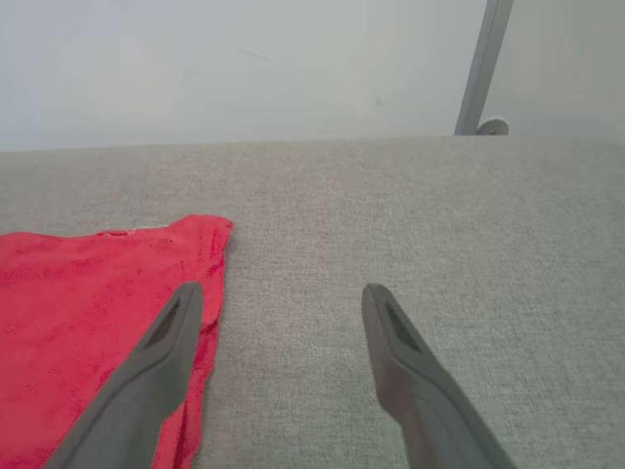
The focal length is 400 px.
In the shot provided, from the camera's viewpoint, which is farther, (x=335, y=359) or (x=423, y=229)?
(x=423, y=229)

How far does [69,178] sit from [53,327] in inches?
6.02

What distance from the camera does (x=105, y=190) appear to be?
0.280 m

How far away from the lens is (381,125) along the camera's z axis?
0.525 metres

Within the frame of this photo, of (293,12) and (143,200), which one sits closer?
(143,200)

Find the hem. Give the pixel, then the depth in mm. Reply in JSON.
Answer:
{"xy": [195, 258], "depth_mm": 214}

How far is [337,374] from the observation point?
7.09 inches

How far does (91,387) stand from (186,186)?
155 millimetres

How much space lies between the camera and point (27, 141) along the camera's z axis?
1.648 ft

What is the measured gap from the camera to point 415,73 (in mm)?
483

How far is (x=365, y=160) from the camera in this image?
0.311 metres

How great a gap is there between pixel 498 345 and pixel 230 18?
408 mm

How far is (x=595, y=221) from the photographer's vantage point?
26.2cm

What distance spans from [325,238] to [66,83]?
1.381 feet

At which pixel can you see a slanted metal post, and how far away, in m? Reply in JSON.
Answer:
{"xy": [489, 29], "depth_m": 0.472}

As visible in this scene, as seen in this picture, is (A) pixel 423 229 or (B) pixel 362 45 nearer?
(A) pixel 423 229

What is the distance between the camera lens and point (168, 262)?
0.691 feet

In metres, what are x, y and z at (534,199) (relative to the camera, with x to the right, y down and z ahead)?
(0.145, -0.023, 0.276)

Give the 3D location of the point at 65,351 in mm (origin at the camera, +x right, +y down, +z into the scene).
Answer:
(-115, 55, 179)
